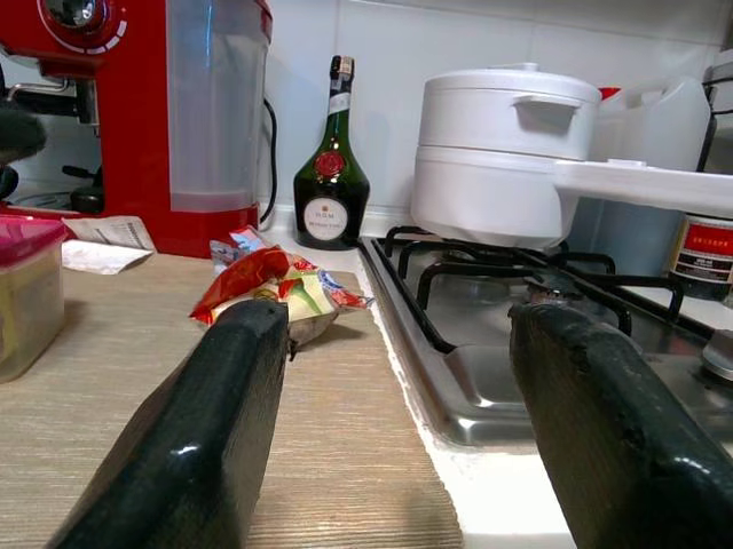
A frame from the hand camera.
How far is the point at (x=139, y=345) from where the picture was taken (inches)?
10.6 in
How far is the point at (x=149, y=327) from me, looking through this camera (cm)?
29.8 cm
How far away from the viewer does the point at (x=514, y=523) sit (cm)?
17.2 cm
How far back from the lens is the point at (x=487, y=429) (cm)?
21.8 cm
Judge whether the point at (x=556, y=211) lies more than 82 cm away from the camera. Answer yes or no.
no
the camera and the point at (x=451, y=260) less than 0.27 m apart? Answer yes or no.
no
